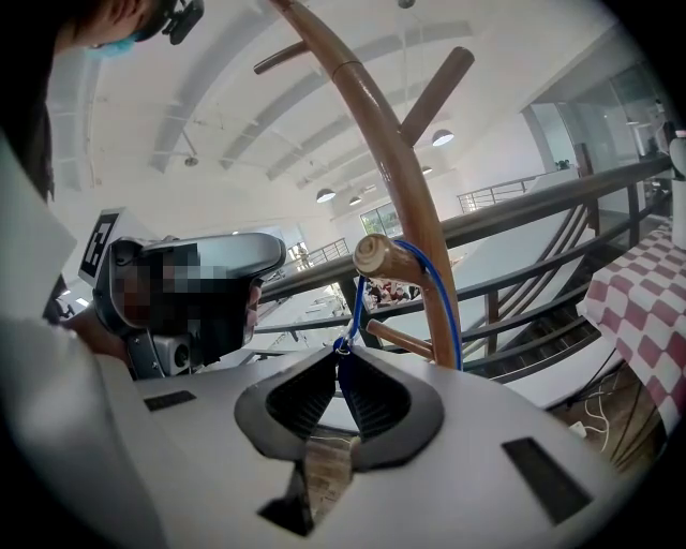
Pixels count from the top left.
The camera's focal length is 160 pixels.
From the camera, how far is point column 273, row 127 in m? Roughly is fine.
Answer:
Approx. 2.4 meters
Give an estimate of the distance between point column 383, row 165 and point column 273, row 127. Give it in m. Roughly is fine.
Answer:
Approx. 3.9 meters
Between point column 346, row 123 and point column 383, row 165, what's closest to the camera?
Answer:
Point column 383, row 165
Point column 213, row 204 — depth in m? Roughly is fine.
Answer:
Approx. 2.9 meters
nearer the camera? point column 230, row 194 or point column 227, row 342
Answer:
Point column 227, row 342
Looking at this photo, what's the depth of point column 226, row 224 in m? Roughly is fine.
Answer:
Approx. 3.3 meters
